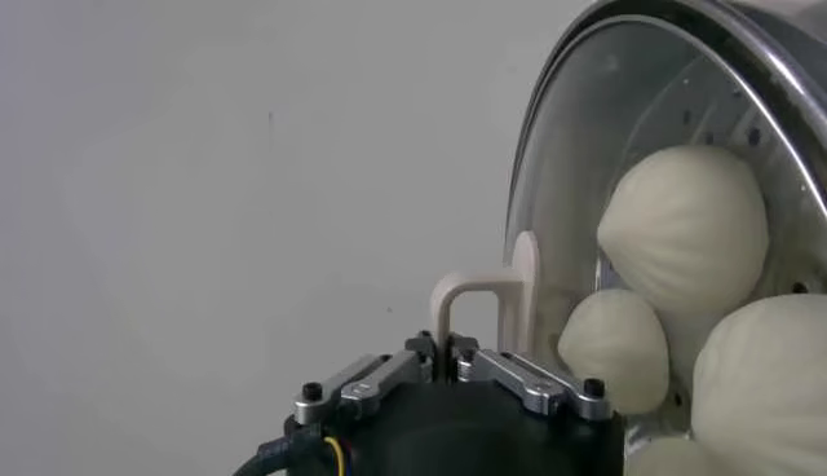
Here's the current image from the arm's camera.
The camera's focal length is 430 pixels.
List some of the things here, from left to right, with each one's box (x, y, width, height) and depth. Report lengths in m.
1. white steamed bun: [558, 290, 111, 124]; 0.245 m
2. white steamed bun: [598, 146, 171, 170]; 0.173 m
3. white steamed bun: [691, 295, 136, 181]; 0.125 m

